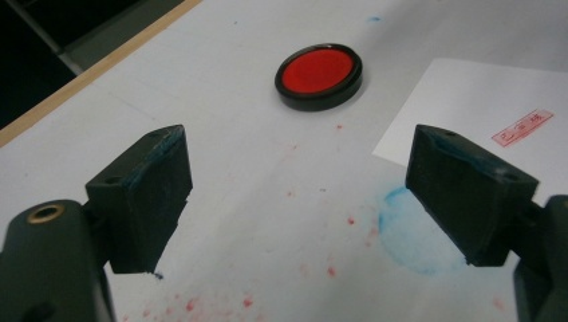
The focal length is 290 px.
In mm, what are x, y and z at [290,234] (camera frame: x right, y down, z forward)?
(3, 41, 164)

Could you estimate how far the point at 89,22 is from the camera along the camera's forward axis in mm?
1345

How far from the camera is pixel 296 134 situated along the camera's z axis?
21.0 cm

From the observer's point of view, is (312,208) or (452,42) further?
(452,42)

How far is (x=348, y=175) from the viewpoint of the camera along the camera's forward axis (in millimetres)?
178

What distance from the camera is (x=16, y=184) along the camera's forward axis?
0.26m

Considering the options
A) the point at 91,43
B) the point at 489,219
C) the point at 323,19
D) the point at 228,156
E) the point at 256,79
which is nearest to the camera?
the point at 489,219

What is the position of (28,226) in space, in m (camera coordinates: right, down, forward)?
(-0.055, 0.014, 0.063)

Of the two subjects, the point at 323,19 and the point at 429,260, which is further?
the point at 323,19

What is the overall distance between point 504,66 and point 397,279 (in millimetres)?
167

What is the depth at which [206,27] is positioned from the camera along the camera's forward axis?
36.0cm

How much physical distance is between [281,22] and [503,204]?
0.996 feet

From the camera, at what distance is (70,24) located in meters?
1.30

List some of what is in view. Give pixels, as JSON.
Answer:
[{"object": "smudged blue ring", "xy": [417, 235]}]

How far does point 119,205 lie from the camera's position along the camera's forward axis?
68mm

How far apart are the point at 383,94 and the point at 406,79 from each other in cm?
2.2

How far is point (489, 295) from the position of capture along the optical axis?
124 millimetres

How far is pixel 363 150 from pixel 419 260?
0.242ft
